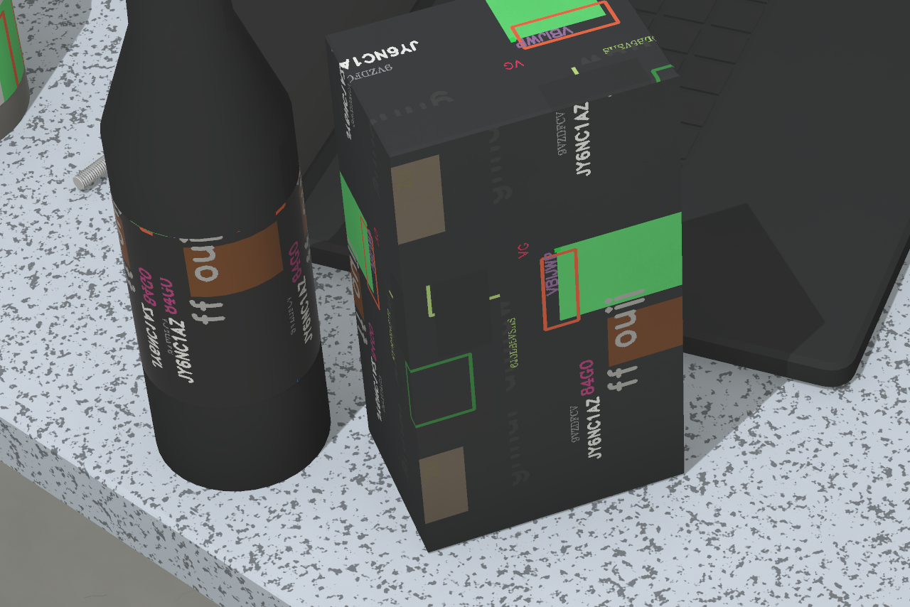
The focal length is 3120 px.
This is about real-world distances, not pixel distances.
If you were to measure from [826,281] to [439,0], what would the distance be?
8.42 inches

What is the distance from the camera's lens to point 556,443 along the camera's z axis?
3.296 ft

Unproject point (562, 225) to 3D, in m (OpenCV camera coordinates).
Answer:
(0.032, -0.023, 0.942)

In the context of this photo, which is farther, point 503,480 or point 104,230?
point 104,230

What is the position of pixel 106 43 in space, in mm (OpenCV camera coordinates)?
(-136, -101, 1220)

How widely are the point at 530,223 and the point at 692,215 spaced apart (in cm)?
18.5

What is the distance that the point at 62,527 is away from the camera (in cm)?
204.4

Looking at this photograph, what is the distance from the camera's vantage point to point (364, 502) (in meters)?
1.037

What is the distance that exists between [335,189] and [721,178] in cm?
14.0

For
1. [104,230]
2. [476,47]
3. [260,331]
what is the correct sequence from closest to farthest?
1. [476,47]
2. [260,331]
3. [104,230]

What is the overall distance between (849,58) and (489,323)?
0.883ft

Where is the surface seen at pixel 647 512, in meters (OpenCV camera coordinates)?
(0.063, 0.069, 1.026)

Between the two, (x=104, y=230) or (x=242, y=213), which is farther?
(x=104, y=230)

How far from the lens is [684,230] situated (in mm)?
1105

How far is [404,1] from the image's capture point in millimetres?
1186

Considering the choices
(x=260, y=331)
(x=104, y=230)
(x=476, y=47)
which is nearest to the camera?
(x=476, y=47)

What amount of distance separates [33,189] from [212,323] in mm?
195

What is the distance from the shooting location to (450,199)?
0.918 m

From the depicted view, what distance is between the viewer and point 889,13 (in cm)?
118.6

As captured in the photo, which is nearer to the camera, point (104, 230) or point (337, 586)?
point (337, 586)

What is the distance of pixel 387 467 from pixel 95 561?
3.292ft

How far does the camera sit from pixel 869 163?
1.125 metres

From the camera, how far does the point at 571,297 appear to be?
963 mm
